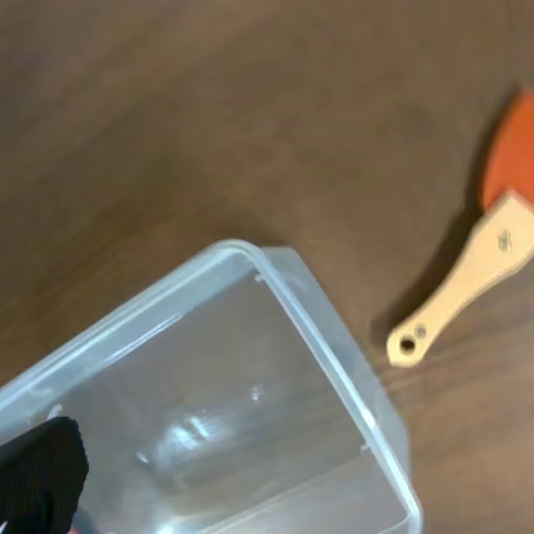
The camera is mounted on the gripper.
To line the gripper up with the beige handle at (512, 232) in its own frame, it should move 12.3 centimeters right and 3.2 centimeters down.
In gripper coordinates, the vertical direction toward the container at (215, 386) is down.
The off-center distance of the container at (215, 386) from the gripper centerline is 7.3 centimeters left.
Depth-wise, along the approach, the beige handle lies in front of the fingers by 20.4 centimeters.
